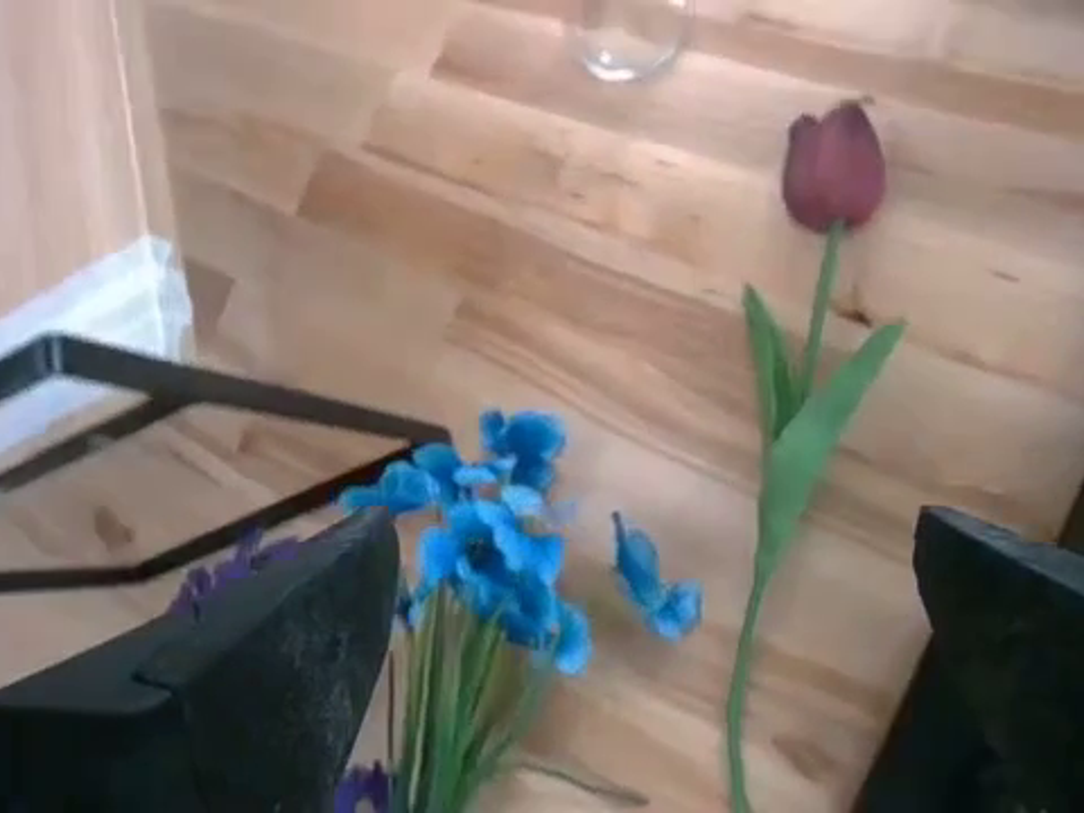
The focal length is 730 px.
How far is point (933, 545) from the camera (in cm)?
10.1
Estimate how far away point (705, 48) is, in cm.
31.9
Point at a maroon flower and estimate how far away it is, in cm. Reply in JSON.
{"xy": [832, 165], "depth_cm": 26.1}
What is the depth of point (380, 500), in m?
0.261
